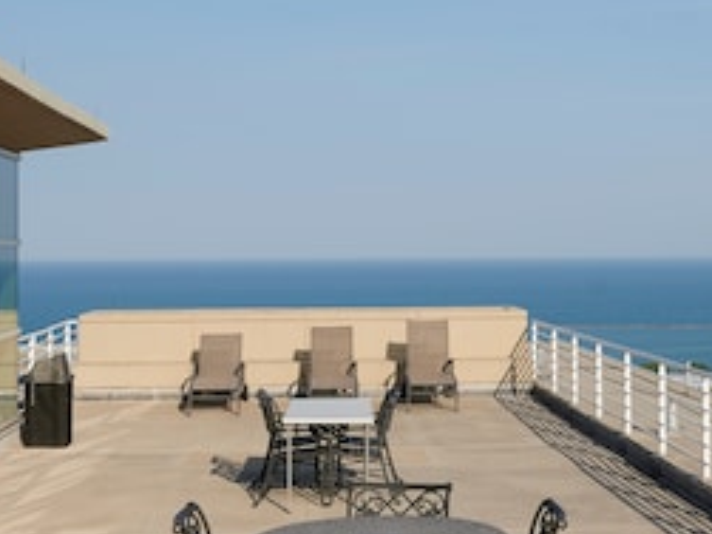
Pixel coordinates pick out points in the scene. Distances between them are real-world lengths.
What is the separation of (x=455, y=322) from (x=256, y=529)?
8.88m

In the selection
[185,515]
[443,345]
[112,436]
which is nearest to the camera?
[185,515]

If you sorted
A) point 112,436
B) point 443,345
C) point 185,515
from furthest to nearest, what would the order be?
point 443,345, point 112,436, point 185,515

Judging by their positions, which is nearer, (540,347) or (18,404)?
(18,404)

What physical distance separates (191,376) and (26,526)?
25.7 feet

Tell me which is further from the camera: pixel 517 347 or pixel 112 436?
pixel 517 347

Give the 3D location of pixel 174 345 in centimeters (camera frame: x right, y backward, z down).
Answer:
(-228, -1795, 99)

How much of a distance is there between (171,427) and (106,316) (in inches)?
133

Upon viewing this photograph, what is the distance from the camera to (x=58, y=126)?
1190cm

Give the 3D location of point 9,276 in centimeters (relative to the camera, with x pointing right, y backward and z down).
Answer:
(-341, -1419, 10)

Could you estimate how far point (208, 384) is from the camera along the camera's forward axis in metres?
16.2

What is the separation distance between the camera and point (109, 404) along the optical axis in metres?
17.4

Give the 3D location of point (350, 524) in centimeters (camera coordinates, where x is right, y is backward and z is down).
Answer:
(-2, -639, 118)

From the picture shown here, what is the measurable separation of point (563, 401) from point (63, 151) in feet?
20.3

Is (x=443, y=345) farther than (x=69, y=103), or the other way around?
(x=443, y=345)

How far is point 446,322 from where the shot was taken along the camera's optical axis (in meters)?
17.7

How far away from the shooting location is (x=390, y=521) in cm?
650

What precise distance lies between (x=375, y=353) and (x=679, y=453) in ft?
21.8

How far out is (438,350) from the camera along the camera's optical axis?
55.9 feet

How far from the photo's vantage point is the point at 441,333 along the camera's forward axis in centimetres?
1744

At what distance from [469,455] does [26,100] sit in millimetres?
5227

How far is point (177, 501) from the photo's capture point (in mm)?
10549

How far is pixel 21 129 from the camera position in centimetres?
1197
